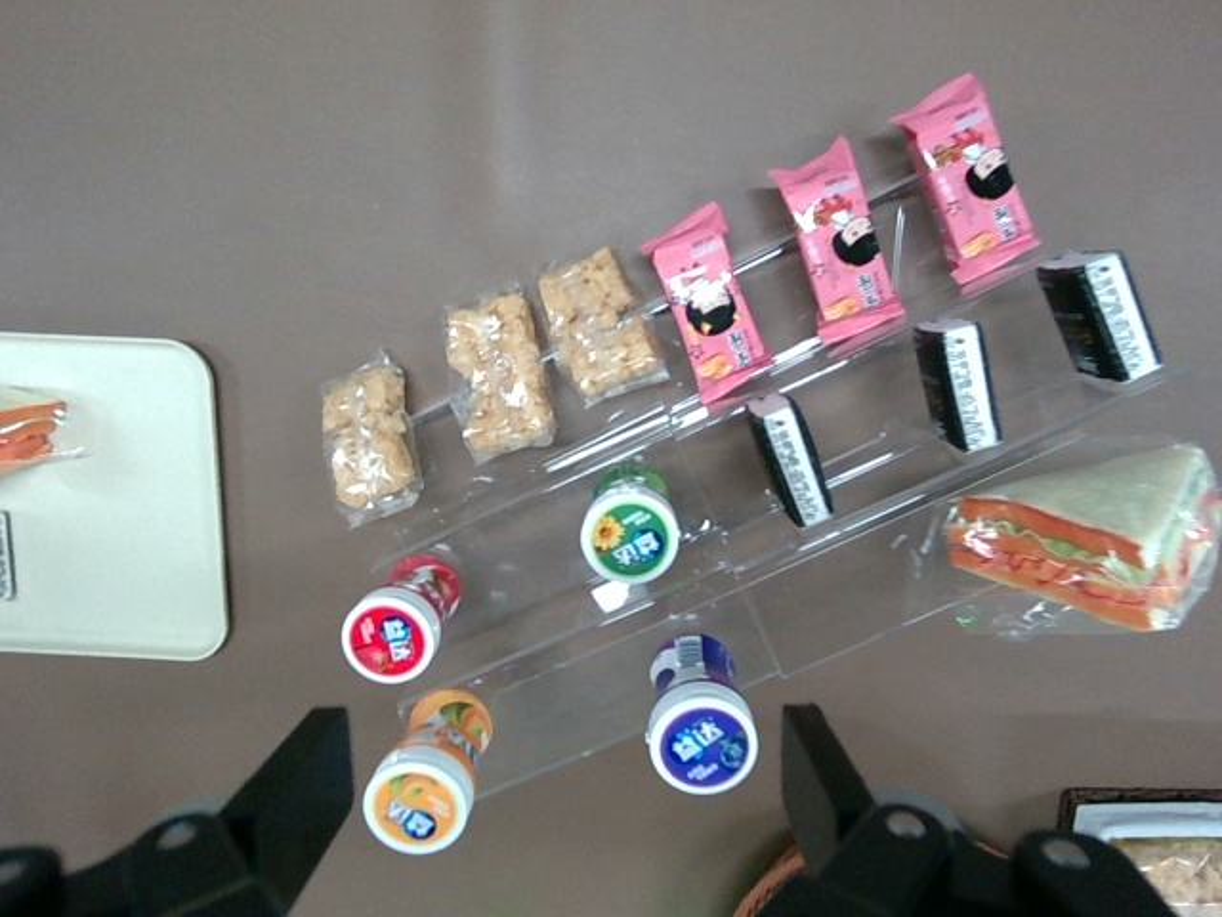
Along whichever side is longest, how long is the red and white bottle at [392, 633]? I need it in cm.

My estimate is 9.2 cm.

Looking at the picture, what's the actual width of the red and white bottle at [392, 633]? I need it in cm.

Close to 5.1 cm.

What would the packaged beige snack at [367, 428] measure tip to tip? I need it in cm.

I'd say 10.9 cm.

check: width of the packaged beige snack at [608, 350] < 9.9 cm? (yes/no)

Yes

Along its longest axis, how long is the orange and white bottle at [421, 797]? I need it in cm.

About 9.6 cm, I think.

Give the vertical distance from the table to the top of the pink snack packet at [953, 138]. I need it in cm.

Its top is 6.7 cm up.

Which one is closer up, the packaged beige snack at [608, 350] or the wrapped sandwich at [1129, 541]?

I'd say the wrapped sandwich.

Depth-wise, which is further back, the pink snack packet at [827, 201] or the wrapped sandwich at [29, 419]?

The wrapped sandwich is farther.

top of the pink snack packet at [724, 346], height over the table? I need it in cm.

It reaches 6.7 cm.

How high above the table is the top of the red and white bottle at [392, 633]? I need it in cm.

It reaches 17.1 cm.

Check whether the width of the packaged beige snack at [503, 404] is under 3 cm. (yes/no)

No

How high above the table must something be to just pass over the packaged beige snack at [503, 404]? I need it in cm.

Its top is 5.9 cm up.

